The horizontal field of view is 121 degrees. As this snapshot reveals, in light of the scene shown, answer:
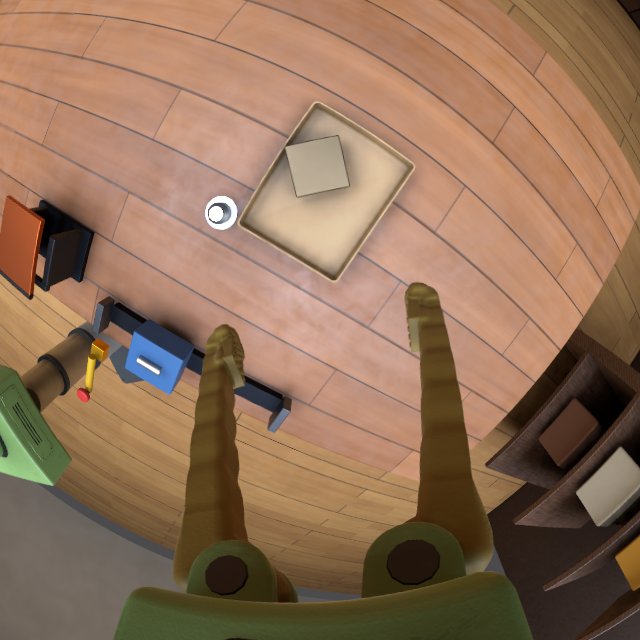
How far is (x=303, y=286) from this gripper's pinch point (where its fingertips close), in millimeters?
278

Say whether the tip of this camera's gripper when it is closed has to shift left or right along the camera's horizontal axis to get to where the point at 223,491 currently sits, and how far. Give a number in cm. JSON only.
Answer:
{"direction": "left", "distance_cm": 2.6}

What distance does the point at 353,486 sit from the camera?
180.2cm

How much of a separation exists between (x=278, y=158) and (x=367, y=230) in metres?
0.15

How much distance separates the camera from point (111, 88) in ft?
1.00

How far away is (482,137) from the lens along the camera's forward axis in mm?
354

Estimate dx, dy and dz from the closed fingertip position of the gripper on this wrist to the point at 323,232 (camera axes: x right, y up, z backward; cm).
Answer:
(0.4, 12.3, -23.6)

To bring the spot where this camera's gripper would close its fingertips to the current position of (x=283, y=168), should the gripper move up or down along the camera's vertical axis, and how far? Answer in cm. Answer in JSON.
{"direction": "up", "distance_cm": 20.7}

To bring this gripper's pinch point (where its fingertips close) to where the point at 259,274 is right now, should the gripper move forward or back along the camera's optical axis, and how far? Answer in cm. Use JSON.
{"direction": "forward", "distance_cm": 26.4}

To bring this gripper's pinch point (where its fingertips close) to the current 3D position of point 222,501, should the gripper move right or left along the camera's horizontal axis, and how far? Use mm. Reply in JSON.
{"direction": "left", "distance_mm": 25}

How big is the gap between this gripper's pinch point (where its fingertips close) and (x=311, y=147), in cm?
26.8

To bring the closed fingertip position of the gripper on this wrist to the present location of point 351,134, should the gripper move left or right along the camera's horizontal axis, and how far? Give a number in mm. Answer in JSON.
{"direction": "right", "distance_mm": 42}

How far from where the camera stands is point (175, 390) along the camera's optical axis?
4.871ft

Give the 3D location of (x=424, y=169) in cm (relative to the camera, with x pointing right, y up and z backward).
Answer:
(14.9, 21.5, -37.8)

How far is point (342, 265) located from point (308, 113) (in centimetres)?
21.8

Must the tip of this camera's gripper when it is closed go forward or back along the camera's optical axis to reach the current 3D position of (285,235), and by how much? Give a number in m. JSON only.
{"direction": "forward", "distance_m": 0.237}

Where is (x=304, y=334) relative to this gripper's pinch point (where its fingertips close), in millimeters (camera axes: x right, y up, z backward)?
(-25, -21, -302)

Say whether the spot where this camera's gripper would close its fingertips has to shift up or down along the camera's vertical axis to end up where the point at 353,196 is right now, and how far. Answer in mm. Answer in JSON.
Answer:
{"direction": "up", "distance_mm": 171}

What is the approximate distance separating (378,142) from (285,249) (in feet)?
0.64

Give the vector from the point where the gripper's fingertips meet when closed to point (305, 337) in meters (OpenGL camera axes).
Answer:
(-0.024, -0.026, -0.304)
